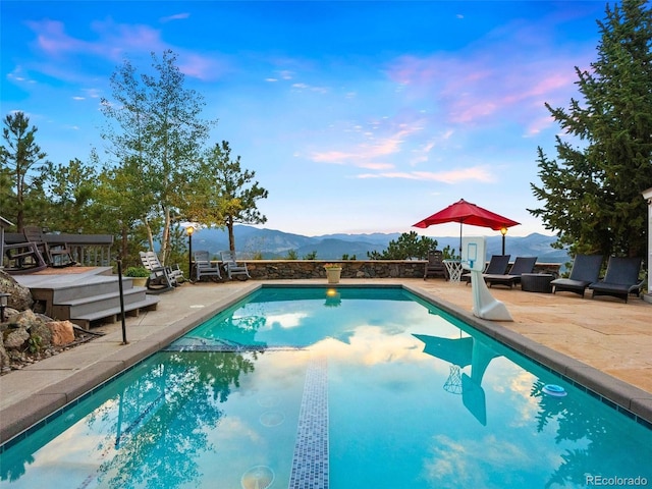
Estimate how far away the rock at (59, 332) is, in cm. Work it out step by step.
Edge pixels: (51, 334), (74, 334)
Actual size: about 25.9 cm
Apparent size = 74 - 51 = 23 px
Focal length: about 370 px
Distance from the camera = focal length * actual size / apparent size = 370 * 25.9 / 23 = 416.7 cm
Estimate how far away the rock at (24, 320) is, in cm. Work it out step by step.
Edge pixels: (10, 323), (32, 311)
Actual size: about 25.9 cm
Apparent size = sqrt((32 - 10)^2 + (323 - 311)^2) = 25 px
Distance from the camera = focal length * actual size / apparent size = 370 * 25.9 / 25 = 383.3 cm
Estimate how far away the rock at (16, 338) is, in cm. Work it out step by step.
Edge pixels: (5, 347), (26, 330)
Actual size: about 25.3 cm
Apparent size = sqrt((26 - 5)^2 + (347 - 330)^2) = 27 px
Distance from the camera = focal length * actual size / apparent size = 370 * 25.3 / 27 = 346.7 cm
